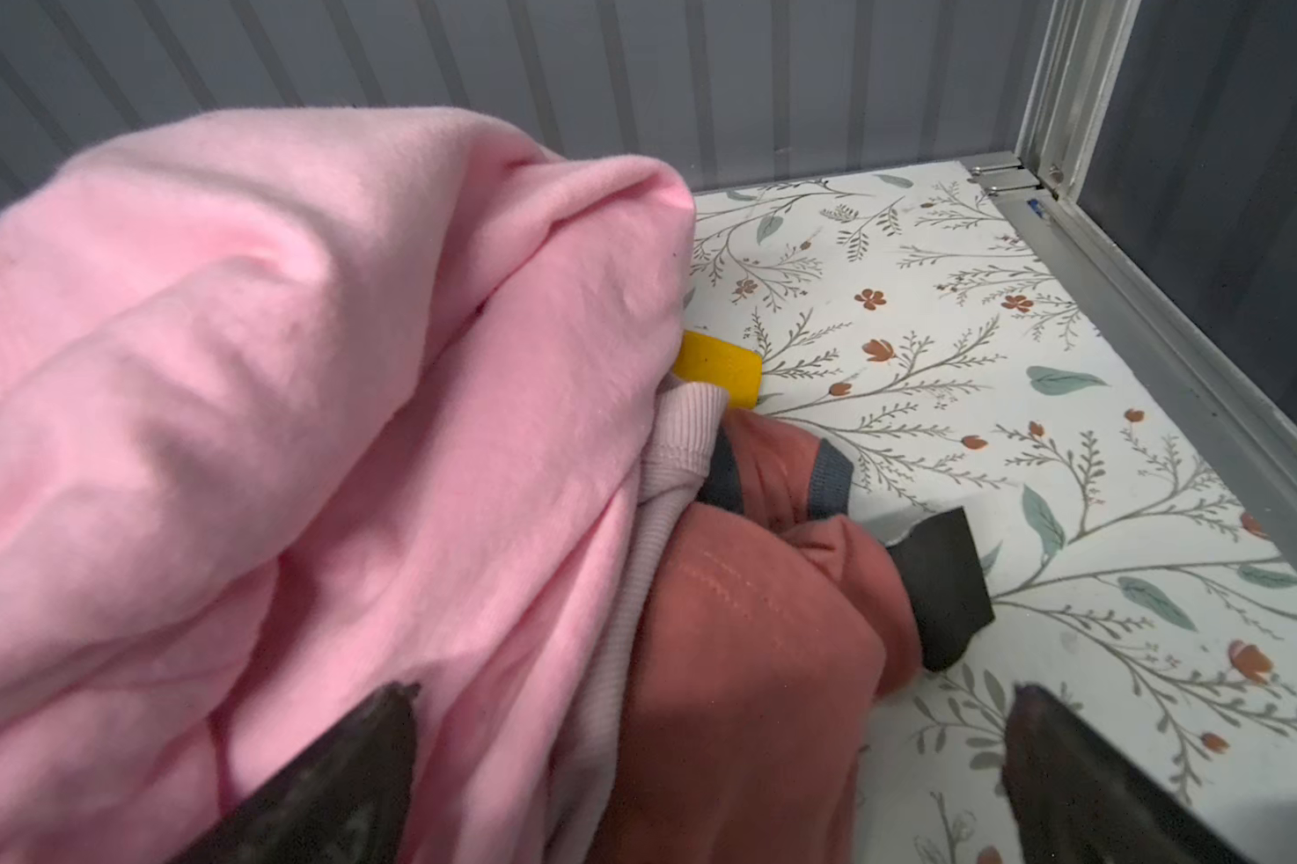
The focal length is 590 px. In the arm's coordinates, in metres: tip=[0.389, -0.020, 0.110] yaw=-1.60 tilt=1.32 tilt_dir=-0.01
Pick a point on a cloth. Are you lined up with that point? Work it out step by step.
Cloth: pixel (282, 371)
Going straight down, the gripper lands at: (731, 821)
Gap right in the image ~ -0.057 m
Gap up in the image ~ 0.026 m
Image right, in the arm's axes = (cos(yaw), sin(yaw)) = (cos(-1.60), sin(-1.60)) = (-0.029, -1.000)
Image up, in the arm's axes = (-sin(yaw), cos(yaw)) = (1.000, -0.029)
Move = gap right * image right + gap up * image up = -0.057 * (-0.029, -1.000) + 0.026 * (1.000, -0.029) = (0.028, 0.056) m
Target = tip + move = (0.389, -0.020) + (0.028, 0.056) = (0.417, 0.036) m
Length of the move = sqrt(0.028**2 + 0.056**2) = 0.063 m
Lined up (within 0.02 m)? 0.063 >= 0.02, so no
